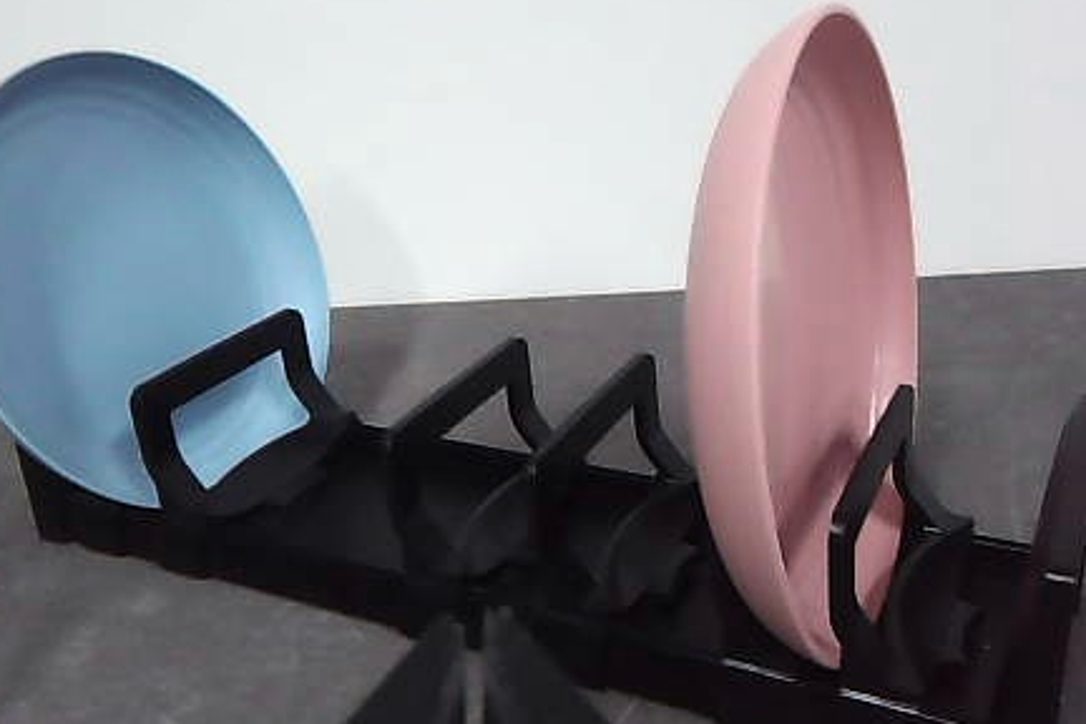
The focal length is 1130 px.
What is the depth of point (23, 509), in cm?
53.2
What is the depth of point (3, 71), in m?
0.73
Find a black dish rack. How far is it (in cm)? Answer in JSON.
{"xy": [649, 561], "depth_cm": 41.6}
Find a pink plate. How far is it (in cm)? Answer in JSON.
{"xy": [813, 323], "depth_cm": 40.2}
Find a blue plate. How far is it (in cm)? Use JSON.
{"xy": [124, 275], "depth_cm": 50.7}
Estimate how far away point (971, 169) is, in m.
0.70
